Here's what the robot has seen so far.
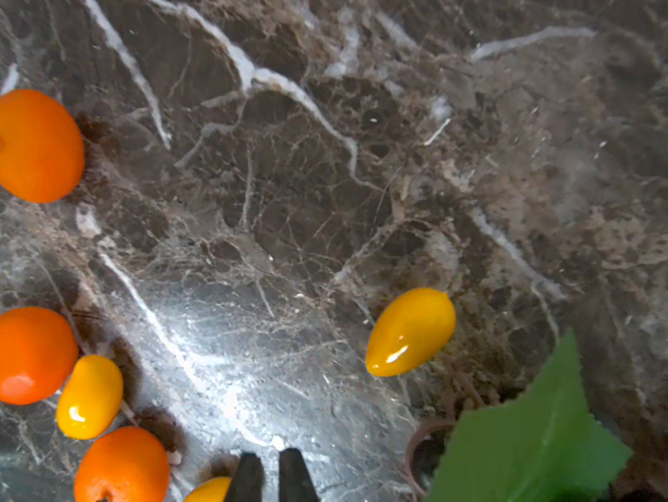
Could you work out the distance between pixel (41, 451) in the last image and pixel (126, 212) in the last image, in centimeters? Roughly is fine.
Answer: 14
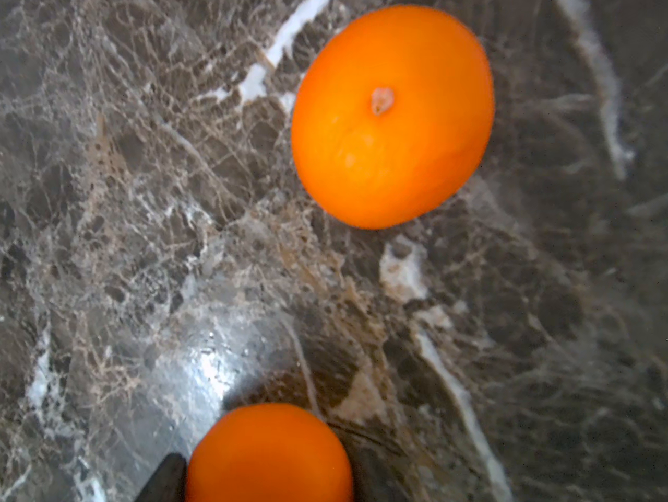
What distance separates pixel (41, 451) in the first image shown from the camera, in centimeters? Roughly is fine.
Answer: 17
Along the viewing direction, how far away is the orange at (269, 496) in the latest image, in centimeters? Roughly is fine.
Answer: 7
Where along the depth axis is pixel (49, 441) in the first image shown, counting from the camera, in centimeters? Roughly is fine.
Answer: 16
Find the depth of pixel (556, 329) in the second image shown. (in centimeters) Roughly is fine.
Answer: 10
